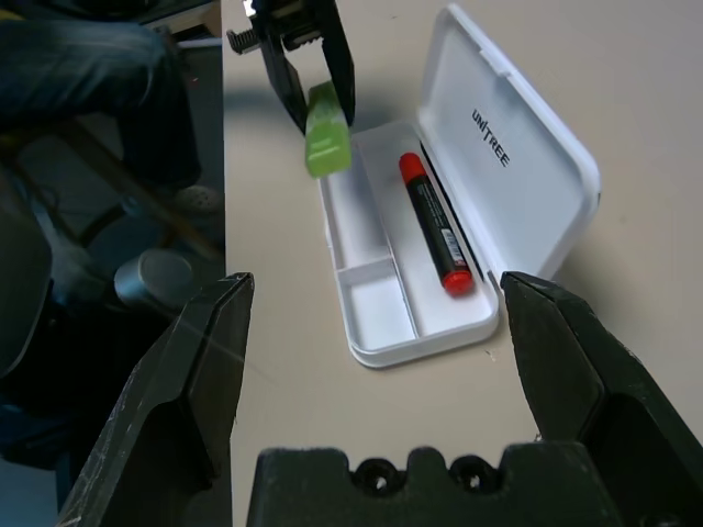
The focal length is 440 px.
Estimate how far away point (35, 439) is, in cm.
34.8
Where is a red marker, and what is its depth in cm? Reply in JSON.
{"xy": [434, 225], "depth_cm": 27.2}
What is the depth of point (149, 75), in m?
0.77
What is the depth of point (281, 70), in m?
0.28
